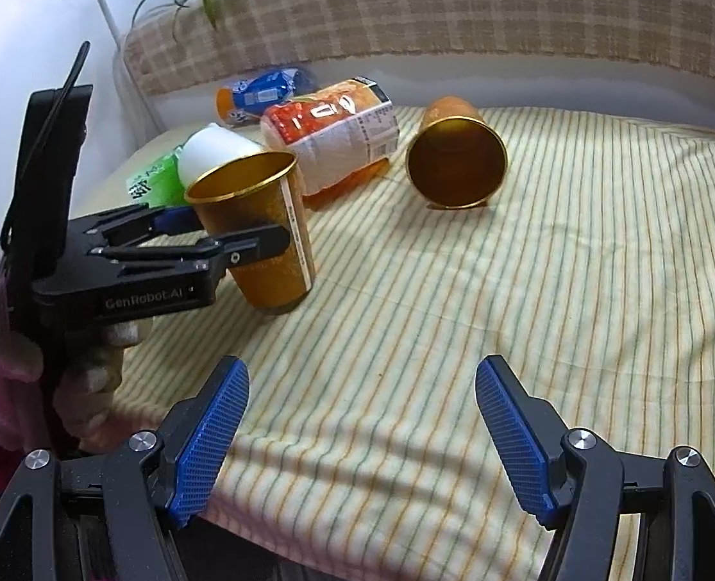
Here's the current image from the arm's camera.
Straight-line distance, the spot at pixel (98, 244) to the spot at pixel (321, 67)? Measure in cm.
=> 37.6
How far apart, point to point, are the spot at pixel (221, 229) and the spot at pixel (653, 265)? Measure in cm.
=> 26.6
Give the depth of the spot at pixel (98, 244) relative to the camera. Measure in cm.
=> 17.2
